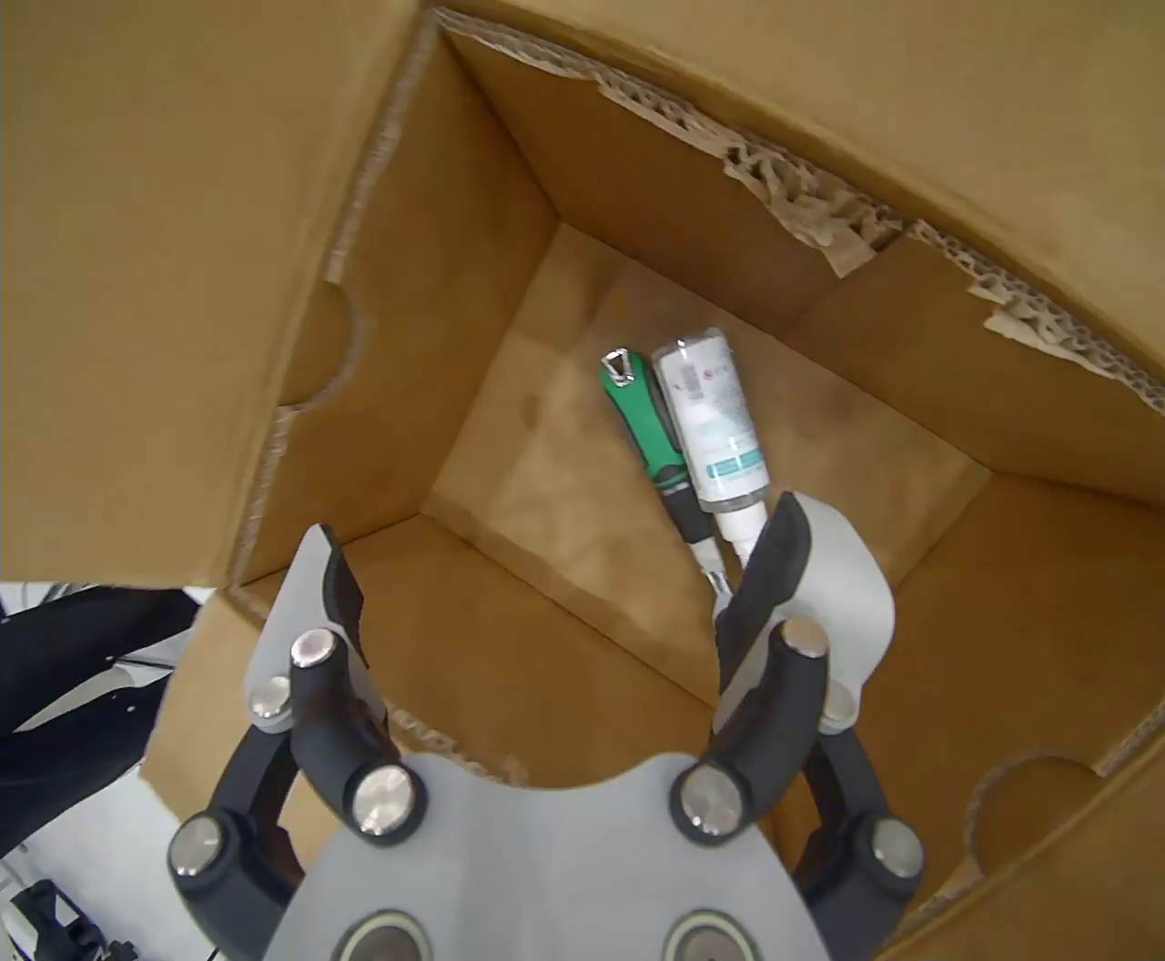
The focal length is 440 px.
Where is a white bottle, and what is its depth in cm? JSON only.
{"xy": [693, 369], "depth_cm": 22.9}
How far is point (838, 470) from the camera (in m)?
0.259
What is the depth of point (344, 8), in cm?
11.9
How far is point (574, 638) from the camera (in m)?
0.298
